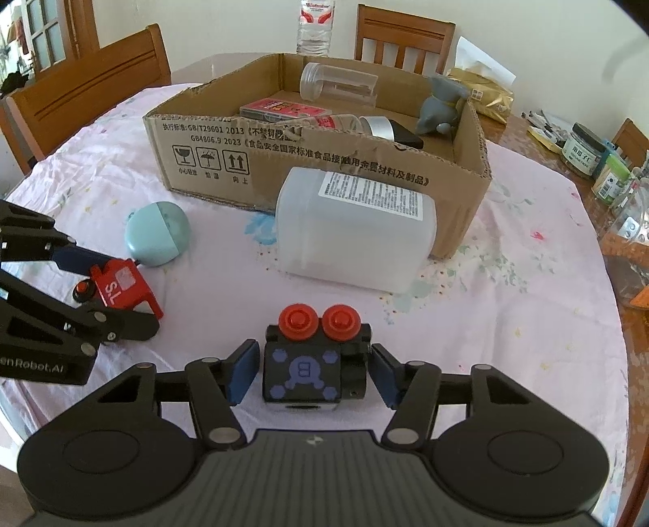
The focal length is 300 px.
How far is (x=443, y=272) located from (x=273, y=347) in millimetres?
135

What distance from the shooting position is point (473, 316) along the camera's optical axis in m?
0.181

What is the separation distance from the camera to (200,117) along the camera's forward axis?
17.3cm

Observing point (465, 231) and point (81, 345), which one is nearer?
point (81, 345)

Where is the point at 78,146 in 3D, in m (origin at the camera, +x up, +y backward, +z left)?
(0.195, -0.311, 0.350)

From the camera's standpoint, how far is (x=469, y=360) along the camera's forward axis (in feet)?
0.534

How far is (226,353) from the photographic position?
0.162 meters

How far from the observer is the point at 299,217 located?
155mm

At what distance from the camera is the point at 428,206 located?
150 mm

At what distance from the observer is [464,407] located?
0.457 ft

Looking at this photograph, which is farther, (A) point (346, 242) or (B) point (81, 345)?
(A) point (346, 242)

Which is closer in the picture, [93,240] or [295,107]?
[93,240]

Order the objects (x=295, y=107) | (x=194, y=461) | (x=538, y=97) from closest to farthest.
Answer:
(x=194, y=461) → (x=295, y=107) → (x=538, y=97)

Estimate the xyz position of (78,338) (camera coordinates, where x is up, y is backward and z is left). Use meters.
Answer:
(-0.025, -0.093, 0.096)

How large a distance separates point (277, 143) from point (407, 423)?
0.549 ft

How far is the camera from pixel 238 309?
0.179 metres

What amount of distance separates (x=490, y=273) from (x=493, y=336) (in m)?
0.055

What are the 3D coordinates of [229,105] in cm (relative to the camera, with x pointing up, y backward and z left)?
(18.7, -28.0, 9.3)

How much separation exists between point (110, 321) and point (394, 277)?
15.6 centimetres

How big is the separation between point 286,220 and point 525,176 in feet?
1.077

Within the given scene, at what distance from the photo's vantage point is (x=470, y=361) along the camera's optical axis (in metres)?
0.162

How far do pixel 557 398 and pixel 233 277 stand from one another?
0.238m

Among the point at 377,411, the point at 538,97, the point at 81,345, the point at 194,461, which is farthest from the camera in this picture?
the point at 538,97
